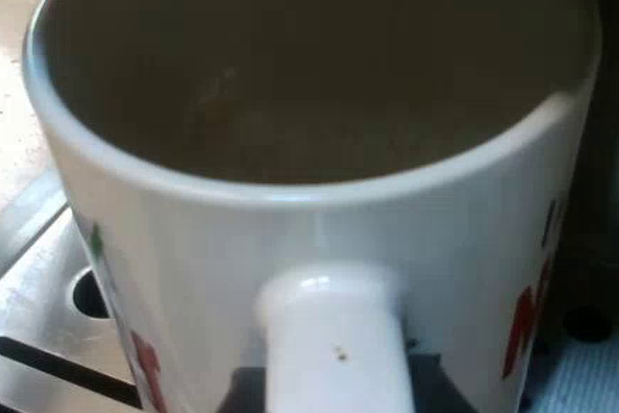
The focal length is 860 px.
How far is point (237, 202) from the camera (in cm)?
10.0
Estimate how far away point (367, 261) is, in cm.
10.7
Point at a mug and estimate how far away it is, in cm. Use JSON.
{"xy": [316, 282], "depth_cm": 10.5}
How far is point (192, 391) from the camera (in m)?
0.133
